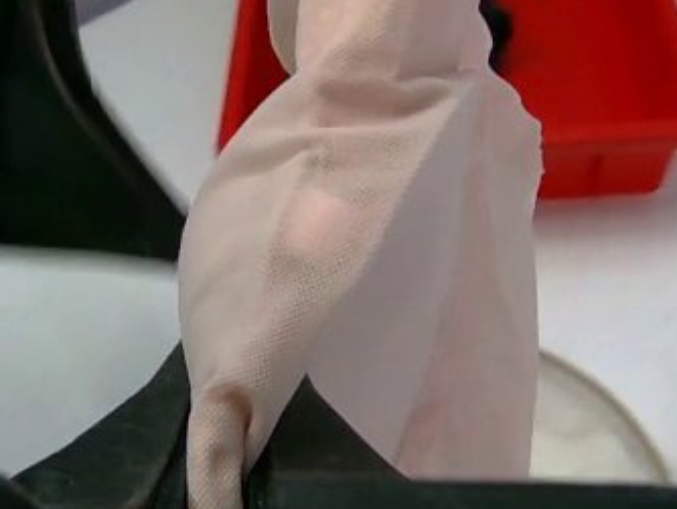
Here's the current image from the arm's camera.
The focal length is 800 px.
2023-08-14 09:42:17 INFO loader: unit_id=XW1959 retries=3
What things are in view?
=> Pale sheer fabric, red plastic bin, black gripper parts, pale round object
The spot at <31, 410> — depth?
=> Around 50.0 centimetres.
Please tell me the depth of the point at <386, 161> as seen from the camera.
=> Around 10.5 centimetres.
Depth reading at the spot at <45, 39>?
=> Around 28.8 centimetres.
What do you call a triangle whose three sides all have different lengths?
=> A scalene triangle
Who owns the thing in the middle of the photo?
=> Can't tell from the photo
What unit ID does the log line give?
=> The log line gives the unit ID XW1959.
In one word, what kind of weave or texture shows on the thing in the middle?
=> Mesh
